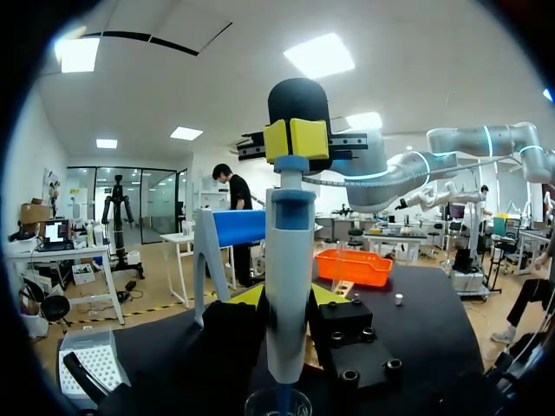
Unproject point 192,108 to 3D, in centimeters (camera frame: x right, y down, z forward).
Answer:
(-150.8, -174.5, 230.4)

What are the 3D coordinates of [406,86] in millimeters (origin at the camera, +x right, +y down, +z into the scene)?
(1571, -1709, 1545)

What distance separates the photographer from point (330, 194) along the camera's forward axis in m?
5.717

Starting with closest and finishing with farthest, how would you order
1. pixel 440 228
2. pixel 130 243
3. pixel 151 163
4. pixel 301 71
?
1. pixel 301 71
2. pixel 440 228
3. pixel 130 243
4. pixel 151 163

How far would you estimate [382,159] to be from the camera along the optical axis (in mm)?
315

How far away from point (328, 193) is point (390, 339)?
569.0 cm

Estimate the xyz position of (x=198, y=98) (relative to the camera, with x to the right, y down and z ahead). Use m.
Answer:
(-1.279, -1.735, 2.050)

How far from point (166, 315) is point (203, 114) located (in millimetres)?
2982

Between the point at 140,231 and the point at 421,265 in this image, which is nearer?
the point at 421,265

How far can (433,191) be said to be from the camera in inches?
81.91

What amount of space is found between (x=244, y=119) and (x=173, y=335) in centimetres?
335.4

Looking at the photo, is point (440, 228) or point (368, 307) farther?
point (440, 228)

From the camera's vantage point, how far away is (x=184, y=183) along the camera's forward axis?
507.3 centimetres

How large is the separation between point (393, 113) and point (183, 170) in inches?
219.43

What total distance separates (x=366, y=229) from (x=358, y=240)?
366 mm

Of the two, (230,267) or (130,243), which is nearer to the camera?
(230,267)

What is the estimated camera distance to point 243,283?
226.9 cm

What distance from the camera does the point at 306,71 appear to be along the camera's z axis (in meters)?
1.581

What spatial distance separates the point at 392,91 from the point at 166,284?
410.6cm

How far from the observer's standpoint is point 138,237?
13.505 feet

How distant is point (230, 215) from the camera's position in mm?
344

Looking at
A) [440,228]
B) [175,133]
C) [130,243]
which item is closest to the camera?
[175,133]

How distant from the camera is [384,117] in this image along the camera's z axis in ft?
8.326
